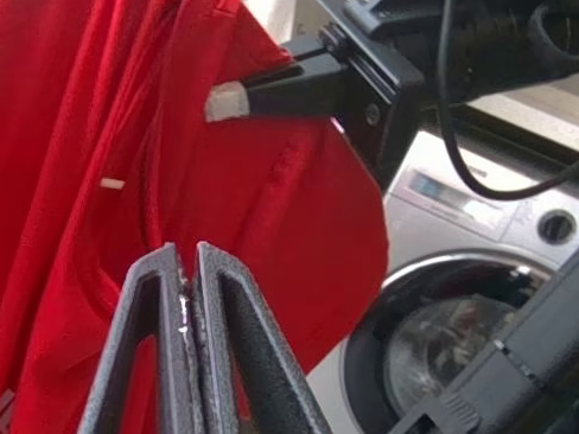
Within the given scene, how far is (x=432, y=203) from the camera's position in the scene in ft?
4.998

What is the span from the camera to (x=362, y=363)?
4.904ft

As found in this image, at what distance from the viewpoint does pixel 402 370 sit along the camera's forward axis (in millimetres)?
1566

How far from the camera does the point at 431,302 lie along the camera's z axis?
1549mm
